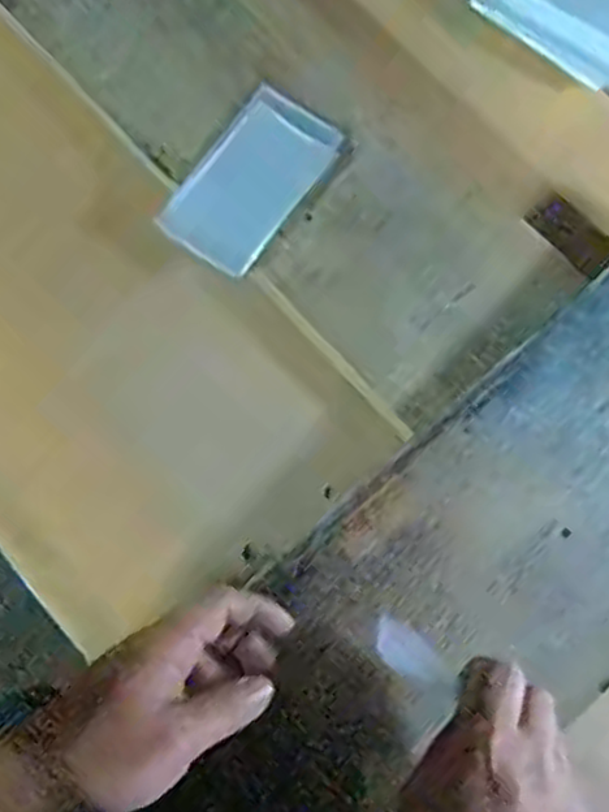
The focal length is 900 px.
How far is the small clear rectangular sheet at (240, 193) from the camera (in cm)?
60.0
